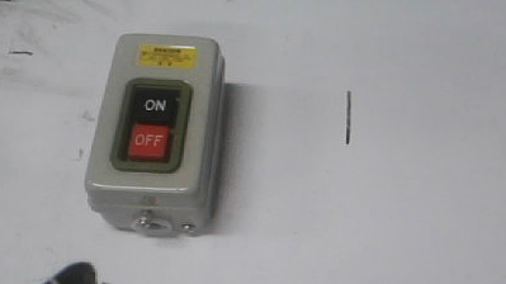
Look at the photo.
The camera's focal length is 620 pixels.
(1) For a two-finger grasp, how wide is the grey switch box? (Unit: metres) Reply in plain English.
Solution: The true width of the grey switch box is 0.062 m.
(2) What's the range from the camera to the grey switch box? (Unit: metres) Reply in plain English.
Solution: The camera's distance to the grey switch box comes out to 0.306 m.
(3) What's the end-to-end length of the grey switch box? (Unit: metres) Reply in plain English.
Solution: A ruler laid along the grey switch box would read about 0.106 m.
